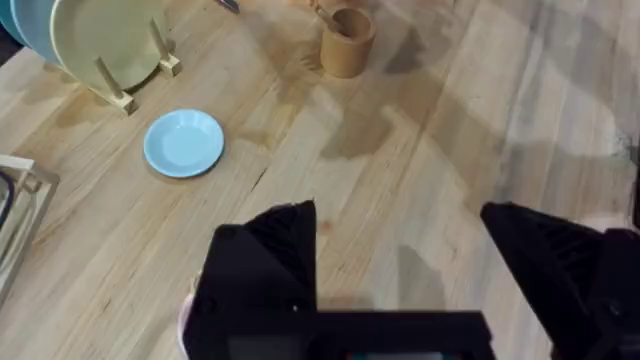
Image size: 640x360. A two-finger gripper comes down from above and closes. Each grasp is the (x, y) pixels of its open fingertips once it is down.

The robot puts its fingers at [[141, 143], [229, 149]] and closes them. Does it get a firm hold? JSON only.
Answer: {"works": true}

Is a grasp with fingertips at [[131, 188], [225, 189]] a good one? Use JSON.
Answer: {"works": false, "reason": "misses"}

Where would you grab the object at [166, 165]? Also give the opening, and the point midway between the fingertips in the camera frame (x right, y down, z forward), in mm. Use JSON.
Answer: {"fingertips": [[142, 163], [227, 130]], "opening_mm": 90, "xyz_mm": [-134, -38, 375]}

